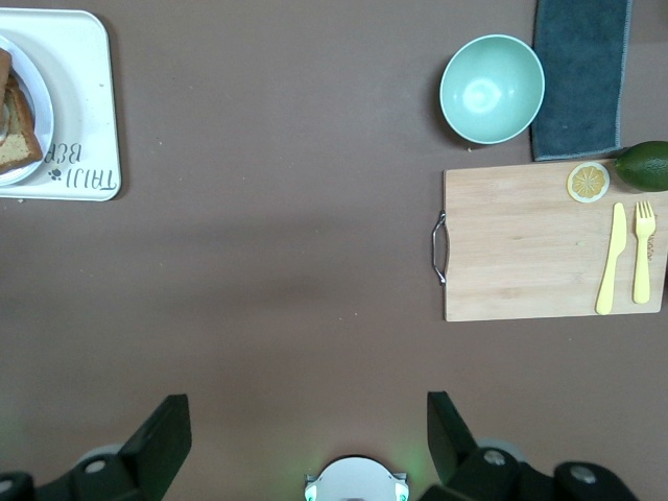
| the spot at pixel (27, 195) range from camera (centimeters) | 63 |
| the spot at pixel (251, 391) vs the spot at pixel (524, 160) farther | spot at pixel (251, 391) |
| distance the spot at pixel (251, 391) to the spot at pixel (539, 78) (centimeters) | 64 |
| the spot at pixel (140, 290) vs the spot at pixel (539, 78) nearer | spot at pixel (539, 78) |
| the spot at pixel (140, 290) / the spot at pixel (71, 28) distance (centimeters) | 40 |
| the spot at pixel (247, 455) depth (centimeters) | 72 |
| the spot at pixel (71, 28) z distance from camera (centimeters) | 57 |
